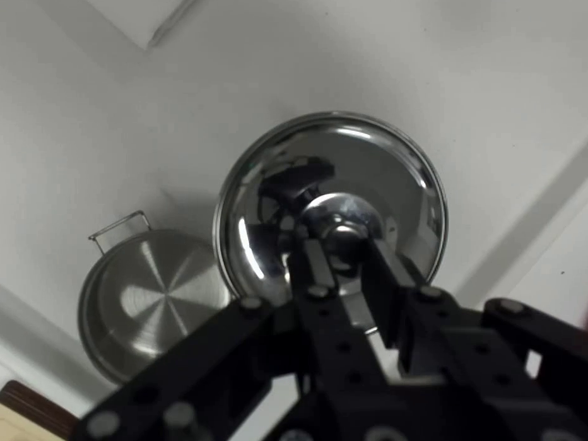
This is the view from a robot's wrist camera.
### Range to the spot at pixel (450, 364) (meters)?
0.097 m

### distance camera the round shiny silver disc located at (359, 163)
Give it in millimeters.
193 mm

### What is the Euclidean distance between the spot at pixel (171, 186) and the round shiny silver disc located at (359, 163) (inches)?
5.7 in

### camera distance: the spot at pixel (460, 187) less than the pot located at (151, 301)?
nope

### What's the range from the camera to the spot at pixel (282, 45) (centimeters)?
29.5 cm

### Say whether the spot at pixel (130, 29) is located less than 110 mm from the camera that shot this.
nope

